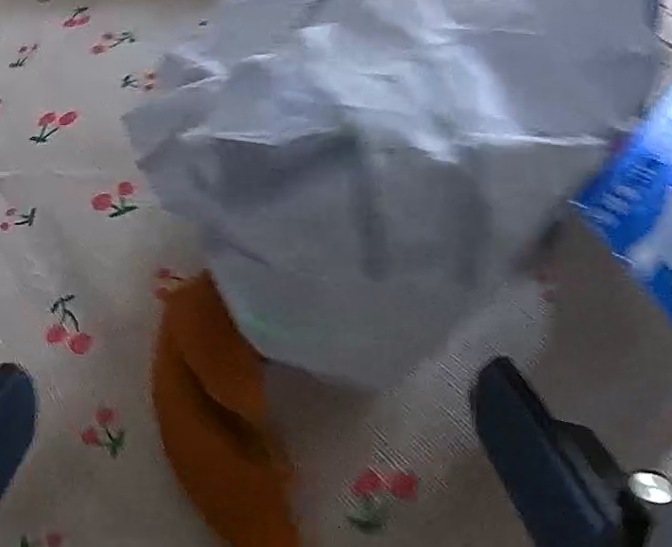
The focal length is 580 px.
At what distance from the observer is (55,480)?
0.410 ft

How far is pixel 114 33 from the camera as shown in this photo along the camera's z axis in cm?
20.9

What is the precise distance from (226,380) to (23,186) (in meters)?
0.102

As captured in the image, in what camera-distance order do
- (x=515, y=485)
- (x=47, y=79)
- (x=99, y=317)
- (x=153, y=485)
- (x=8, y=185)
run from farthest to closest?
(x=47, y=79) > (x=8, y=185) > (x=99, y=317) > (x=153, y=485) > (x=515, y=485)

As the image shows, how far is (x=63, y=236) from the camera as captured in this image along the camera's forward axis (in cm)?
16.0

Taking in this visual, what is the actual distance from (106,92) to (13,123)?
37 millimetres

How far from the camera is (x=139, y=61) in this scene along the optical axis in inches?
7.85

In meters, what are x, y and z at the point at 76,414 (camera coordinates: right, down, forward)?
(-0.064, 0.037, 0.134)

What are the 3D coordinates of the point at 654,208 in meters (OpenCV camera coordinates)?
(0.062, -0.011, 0.101)

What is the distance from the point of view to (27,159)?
17.5cm

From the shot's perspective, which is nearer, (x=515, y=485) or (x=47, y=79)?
(x=515, y=485)

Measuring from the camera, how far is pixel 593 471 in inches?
3.19

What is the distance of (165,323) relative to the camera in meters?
0.133

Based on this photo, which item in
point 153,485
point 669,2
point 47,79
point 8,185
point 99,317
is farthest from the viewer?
point 669,2

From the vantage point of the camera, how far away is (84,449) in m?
0.130

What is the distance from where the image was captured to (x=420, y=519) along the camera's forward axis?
0.410ft

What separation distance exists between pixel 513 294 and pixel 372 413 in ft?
0.165

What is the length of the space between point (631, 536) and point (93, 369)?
127 millimetres

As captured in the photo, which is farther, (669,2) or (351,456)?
(669,2)

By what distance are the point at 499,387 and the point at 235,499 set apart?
59mm

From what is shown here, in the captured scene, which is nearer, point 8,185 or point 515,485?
point 515,485

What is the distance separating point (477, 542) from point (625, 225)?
7.6cm

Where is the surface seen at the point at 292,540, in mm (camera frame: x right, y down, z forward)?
(-8, 59, 118)
